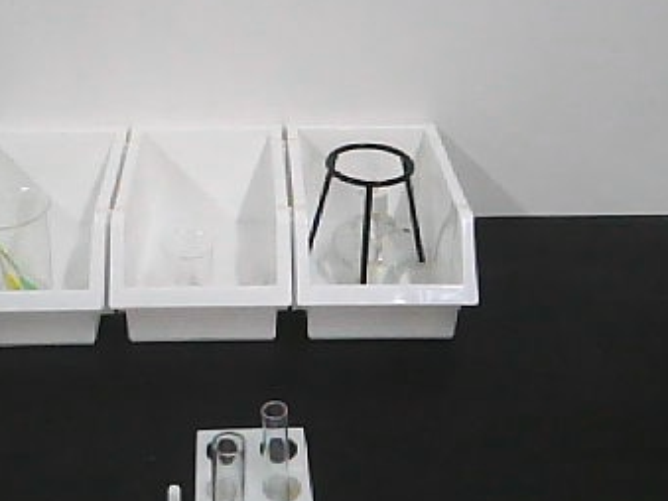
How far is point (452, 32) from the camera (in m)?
0.965
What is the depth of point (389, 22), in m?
0.958
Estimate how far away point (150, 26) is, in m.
0.956
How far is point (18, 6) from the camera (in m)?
0.939
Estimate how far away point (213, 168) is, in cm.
100.7
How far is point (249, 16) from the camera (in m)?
0.956
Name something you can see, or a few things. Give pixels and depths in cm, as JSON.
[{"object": "small glass beaker", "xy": [186, 253], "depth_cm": 95.7}, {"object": "glass beaker with green stirrer", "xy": [16, 223], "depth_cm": 100.4}]
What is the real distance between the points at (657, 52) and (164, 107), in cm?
50.6
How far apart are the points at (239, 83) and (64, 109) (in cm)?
18.0
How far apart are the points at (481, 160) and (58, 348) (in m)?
0.473
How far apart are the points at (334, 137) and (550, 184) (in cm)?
24.4
